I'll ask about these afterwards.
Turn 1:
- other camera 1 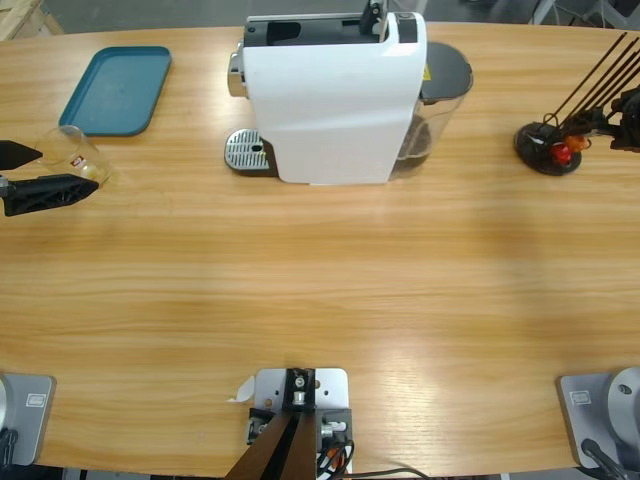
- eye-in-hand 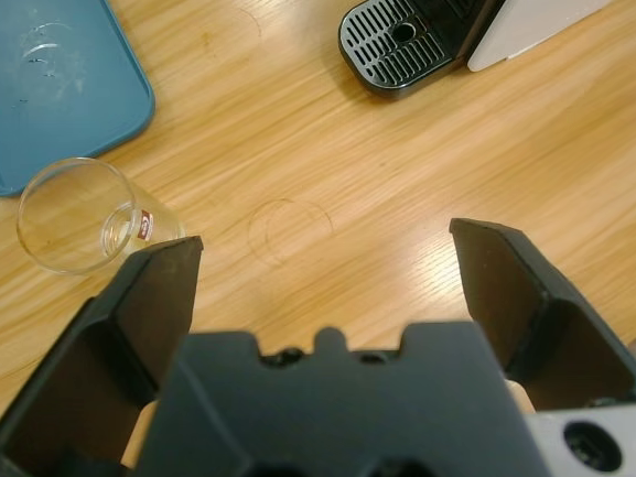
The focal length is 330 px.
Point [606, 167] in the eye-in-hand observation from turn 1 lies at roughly 11.5 inches from the camera.
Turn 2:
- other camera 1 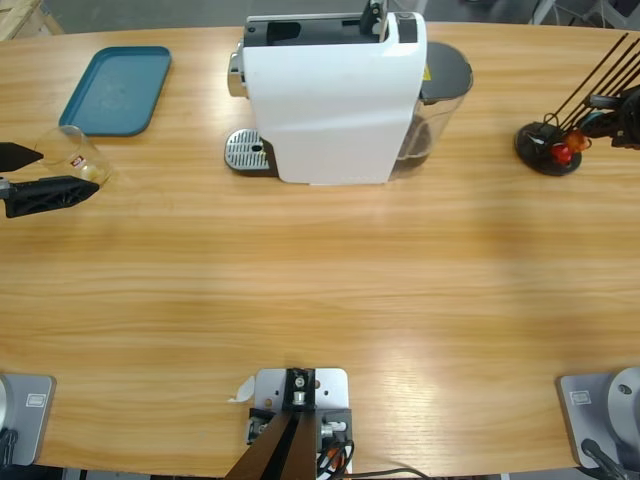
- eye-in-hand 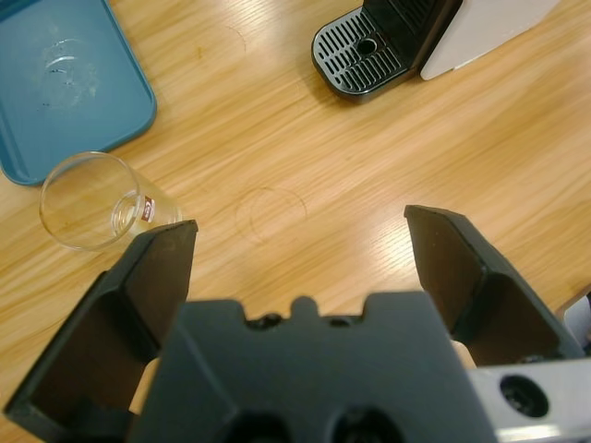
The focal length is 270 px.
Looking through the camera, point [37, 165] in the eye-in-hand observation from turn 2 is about 11.0 inches away.
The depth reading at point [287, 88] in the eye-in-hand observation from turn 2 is 11.7 inches.
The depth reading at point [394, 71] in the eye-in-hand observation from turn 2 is 10.8 inches.
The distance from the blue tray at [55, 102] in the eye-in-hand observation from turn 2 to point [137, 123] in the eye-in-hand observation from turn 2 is 3.8 inches.
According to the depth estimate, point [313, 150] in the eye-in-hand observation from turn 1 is 11.7 inches from the camera.
